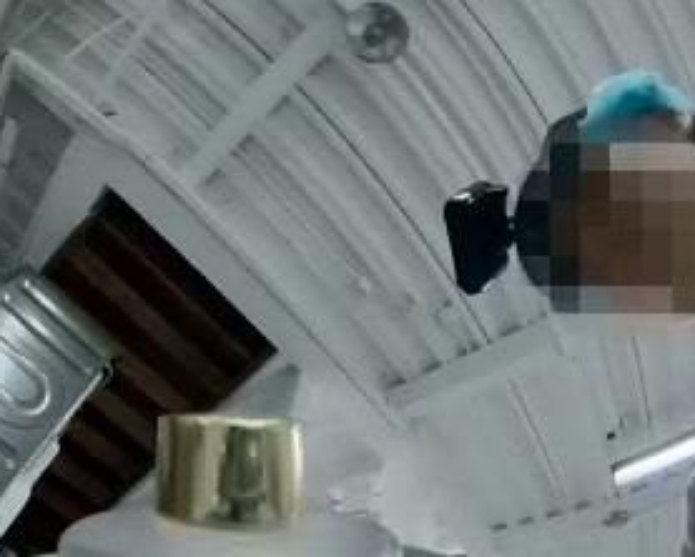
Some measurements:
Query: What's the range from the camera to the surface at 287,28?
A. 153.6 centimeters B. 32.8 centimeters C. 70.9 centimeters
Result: A.
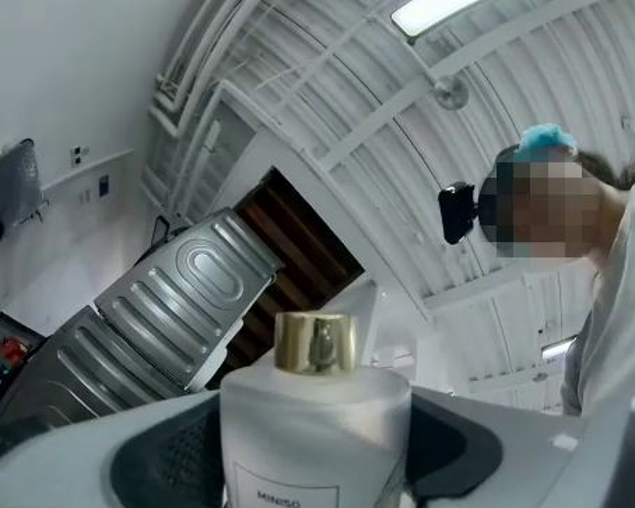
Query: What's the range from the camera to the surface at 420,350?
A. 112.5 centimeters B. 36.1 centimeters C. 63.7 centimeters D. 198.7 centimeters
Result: D.
